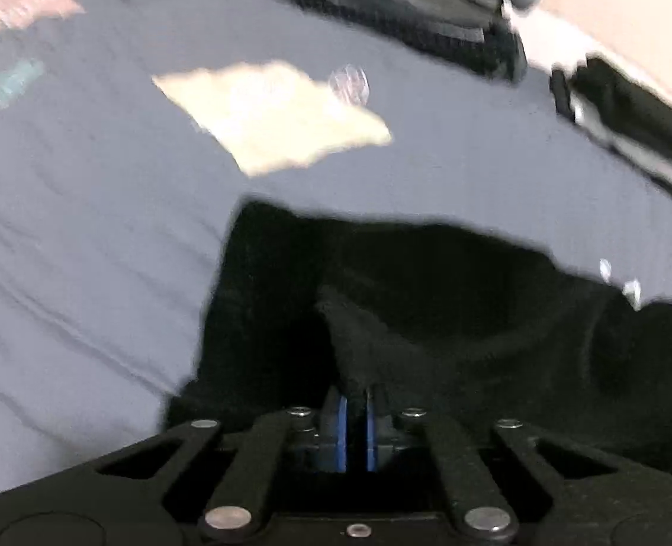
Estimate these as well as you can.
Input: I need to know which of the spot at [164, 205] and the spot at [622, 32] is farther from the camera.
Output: Between the spot at [164, 205] and the spot at [622, 32], the one lying at greater depth is the spot at [622, 32].
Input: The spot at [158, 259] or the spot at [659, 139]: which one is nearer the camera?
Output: Between the spot at [158, 259] and the spot at [659, 139], the one that comes first in depth is the spot at [158, 259].
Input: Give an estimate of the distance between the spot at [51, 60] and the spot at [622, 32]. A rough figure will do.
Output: The segment joining the spot at [51, 60] and the spot at [622, 32] has a length of 1780 mm.
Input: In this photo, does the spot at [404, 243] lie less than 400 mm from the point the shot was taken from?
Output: Yes.
